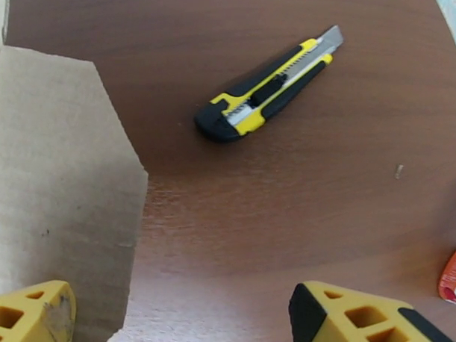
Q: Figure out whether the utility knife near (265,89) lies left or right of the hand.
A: right
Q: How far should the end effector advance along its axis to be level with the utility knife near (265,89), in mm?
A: 184
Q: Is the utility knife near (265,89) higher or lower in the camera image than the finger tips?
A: higher
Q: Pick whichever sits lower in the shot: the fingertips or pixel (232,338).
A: pixel (232,338)
